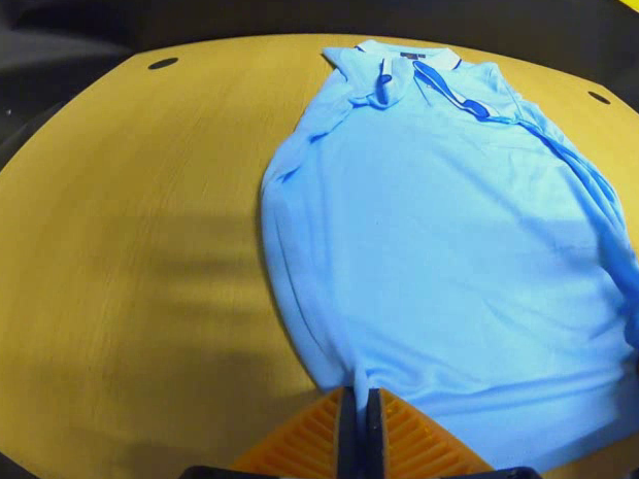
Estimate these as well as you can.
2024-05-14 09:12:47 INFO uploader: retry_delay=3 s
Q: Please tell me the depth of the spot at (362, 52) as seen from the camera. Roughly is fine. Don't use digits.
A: Sixteen inches
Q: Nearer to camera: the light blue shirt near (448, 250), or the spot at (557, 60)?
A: The light blue shirt near (448, 250)
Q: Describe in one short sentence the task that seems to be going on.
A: The gripper seems to be folding or straightening a garment laid on a table.
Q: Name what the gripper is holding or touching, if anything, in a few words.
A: The edge of a light blue shirt.
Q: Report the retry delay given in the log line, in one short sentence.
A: The retry delay is 3 s.
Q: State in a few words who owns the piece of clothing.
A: Can't tell from the photo.
